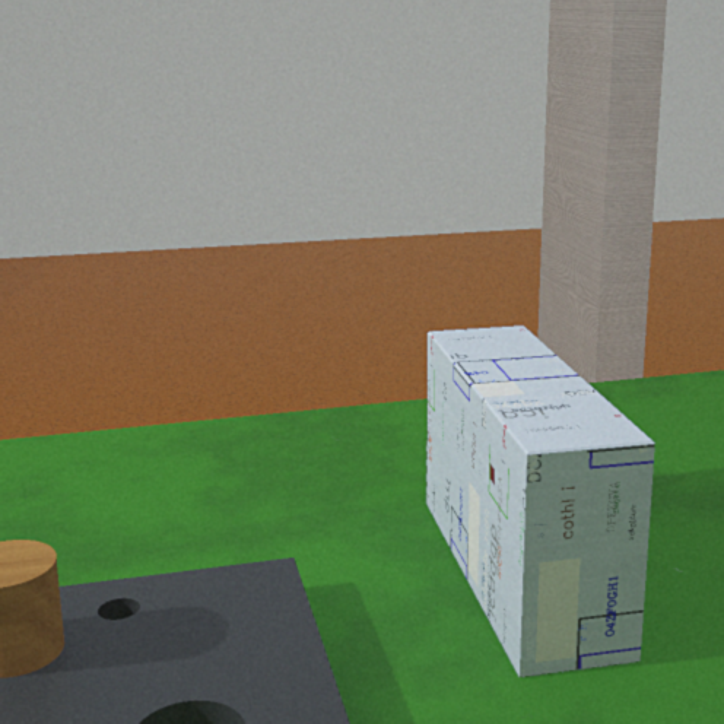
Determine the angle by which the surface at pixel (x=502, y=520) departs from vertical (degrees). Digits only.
0

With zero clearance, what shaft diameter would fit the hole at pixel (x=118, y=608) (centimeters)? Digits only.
1.6

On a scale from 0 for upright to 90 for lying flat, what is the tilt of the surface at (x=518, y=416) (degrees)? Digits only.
90

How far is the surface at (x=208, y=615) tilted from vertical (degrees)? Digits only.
90

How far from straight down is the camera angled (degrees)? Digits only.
72

